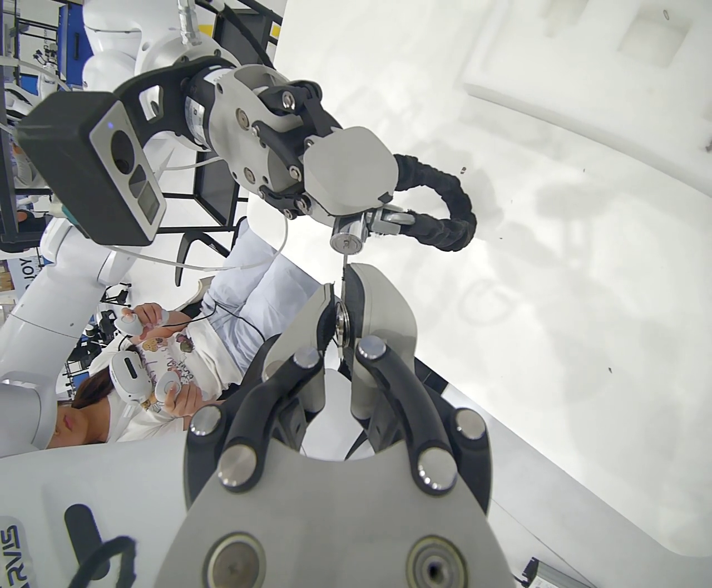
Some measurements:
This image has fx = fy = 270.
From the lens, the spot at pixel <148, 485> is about 25.1 centimeters away.
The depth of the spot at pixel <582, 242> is 29.8 centimeters.
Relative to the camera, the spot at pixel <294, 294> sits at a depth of 75.4 centimeters.
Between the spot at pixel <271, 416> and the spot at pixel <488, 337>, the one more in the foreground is the spot at pixel <271, 416>.
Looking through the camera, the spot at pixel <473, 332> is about 39.4 centimeters away.
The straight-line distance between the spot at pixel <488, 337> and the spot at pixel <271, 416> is 38.9 centimeters.
